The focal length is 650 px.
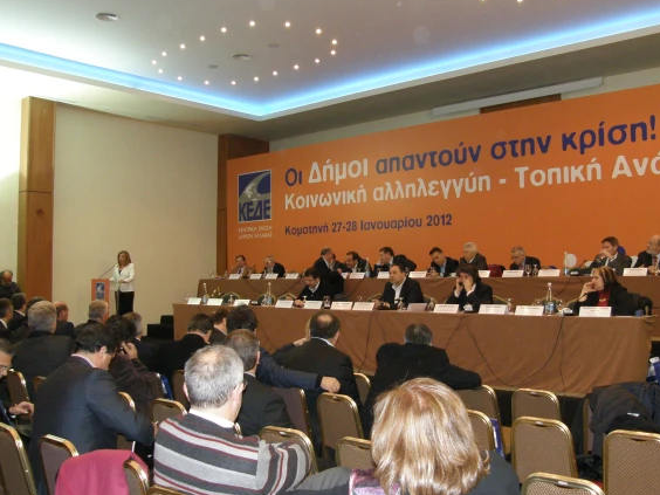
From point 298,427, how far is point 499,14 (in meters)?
5.74

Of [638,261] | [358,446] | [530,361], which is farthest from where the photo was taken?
[638,261]

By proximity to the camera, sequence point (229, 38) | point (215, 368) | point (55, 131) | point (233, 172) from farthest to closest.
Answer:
point (233, 172) → point (55, 131) → point (229, 38) → point (215, 368)

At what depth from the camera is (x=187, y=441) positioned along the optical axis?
186 cm

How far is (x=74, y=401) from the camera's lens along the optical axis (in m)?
2.78

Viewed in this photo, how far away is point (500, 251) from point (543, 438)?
661 cm

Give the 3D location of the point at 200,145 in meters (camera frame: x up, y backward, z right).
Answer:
(1.94, -12.49, -2.46)

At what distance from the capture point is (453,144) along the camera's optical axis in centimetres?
963

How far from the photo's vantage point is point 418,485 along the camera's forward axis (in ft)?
4.45

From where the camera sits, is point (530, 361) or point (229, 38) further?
point (229, 38)

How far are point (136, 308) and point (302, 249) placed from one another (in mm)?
2985

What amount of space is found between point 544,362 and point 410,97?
5996 millimetres

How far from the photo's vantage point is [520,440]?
2777mm

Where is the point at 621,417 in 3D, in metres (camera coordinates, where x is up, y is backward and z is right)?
(-0.71, -2.66, 1.22)

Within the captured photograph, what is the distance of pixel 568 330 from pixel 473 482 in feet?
12.9

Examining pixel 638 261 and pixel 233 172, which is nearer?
pixel 638 261

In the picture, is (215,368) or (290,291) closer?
(215,368)

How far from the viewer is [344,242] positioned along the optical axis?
10890 millimetres

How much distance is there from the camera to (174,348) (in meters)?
4.47

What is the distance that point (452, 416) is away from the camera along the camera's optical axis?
1.41m

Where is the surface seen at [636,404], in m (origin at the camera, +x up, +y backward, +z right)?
(-0.65, -2.66, 1.27)

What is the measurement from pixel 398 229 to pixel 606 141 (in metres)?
3.40

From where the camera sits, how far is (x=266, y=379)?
3.62 metres
